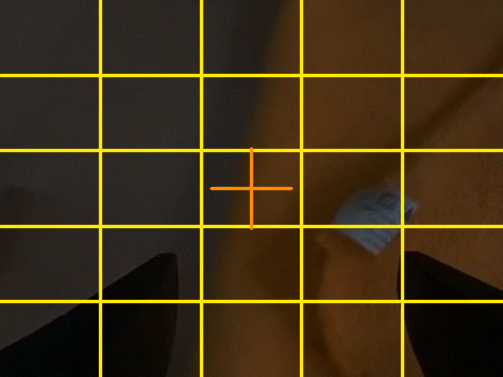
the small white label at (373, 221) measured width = 18 mm
